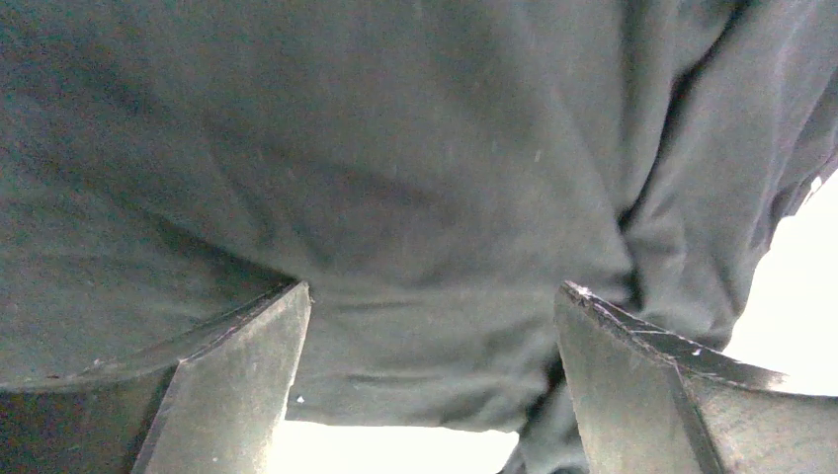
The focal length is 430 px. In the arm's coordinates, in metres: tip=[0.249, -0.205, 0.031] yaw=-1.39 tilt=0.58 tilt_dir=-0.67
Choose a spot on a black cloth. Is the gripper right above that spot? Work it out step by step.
Black cloth: pixel (429, 155)
Where the gripper would land: (407, 269)
Gap right in the image ≈ 0.010 m
Gap up in the image ≈ 0.043 m
Image right, in the arm's axes = (cos(yaw), sin(yaw)) = (cos(-1.39), sin(-1.39)) = (0.180, -0.984)
Image up, in the arm's axes = (-sin(yaw), cos(yaw)) = (0.984, 0.180)
Move = gap right × image right + gap up × image up = 0.010 × (0.180, -0.984) + 0.043 × (0.984, 0.180) = (0.044, -0.002) m
Goal = tip + move = (0.249, -0.205) + (0.044, -0.002) = (0.293, -0.207) m
Length of the move = √(0.044² + (-0.002)²) = 0.044 m
Lined up (within 0.02 m)? 0.044 ≥ 0.02, so no
